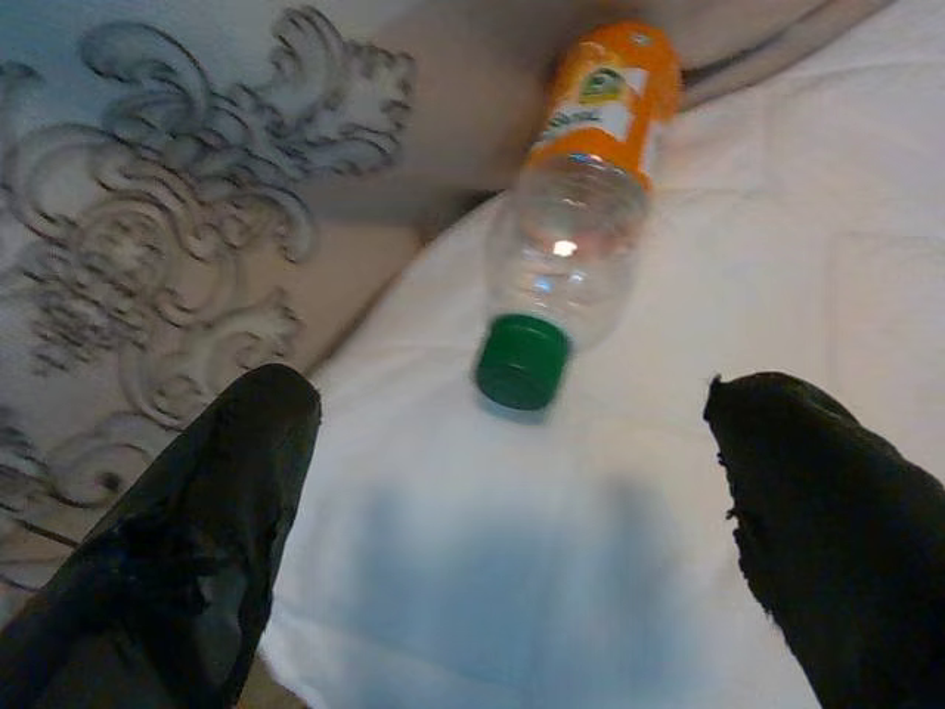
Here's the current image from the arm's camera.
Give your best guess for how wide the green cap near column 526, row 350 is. About 2.6 cm
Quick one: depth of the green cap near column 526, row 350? About 18.1 cm
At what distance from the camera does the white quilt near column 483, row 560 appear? About 19.6 cm
